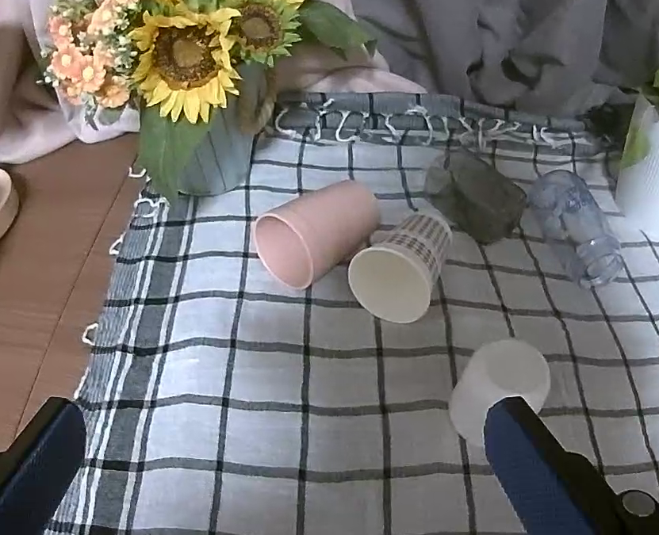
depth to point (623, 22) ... 507 mm
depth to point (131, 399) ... 351 mm
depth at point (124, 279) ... 438 mm
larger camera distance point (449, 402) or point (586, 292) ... Point (586, 292)
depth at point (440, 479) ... 321 mm
